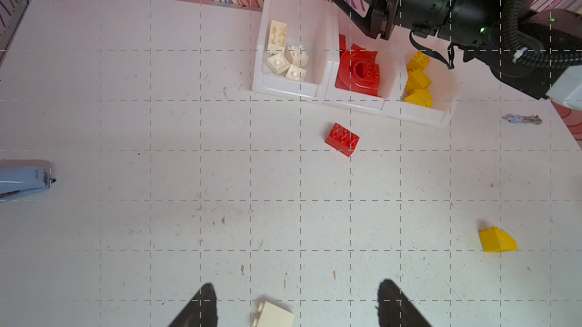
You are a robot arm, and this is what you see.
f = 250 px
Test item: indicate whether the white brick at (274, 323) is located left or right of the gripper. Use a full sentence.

Aligning the TCP with the white brick at (274, 323) requires a shift to the left.

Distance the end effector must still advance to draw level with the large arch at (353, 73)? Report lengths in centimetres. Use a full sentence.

To be level with the large arch at (353, 73), the gripper must still advance 40.0 cm.

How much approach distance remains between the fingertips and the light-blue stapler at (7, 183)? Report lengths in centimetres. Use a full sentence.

The approach-axis offset between the TCP and the light-blue stapler at (7, 183) is 16.4 cm.

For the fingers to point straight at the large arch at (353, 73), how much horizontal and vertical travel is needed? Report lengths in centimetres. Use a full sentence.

Aiming the tool tip at the large arch at (353, 73) without moving forward requires 10.6 cm to the right and 1.1 cm up.

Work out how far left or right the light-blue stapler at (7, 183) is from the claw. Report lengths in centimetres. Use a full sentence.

The left/right gap between the gripper fingers and the light-blue stapler at (7, 183) measures 30.7 cm to the left.

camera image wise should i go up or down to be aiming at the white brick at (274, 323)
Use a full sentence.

In the wrist camera image, pointing straight at the white brick at (274, 323) requires the gripper to move down.

